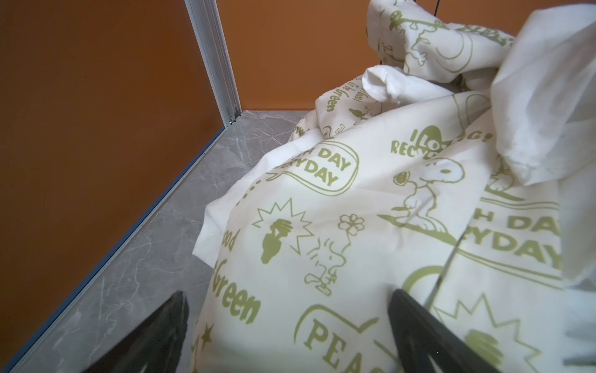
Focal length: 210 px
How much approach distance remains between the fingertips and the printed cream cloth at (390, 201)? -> About 3 centimeters along the axis.
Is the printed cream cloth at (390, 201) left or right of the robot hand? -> Right, judging by the image.
